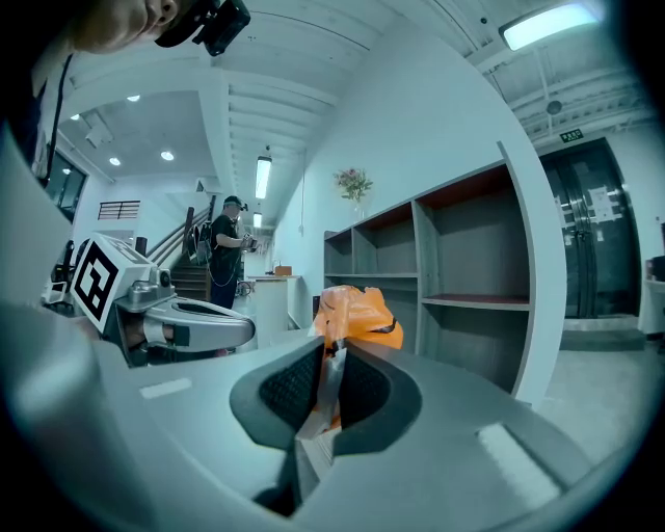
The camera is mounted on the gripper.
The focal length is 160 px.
shelf pixel: column 457, row 282
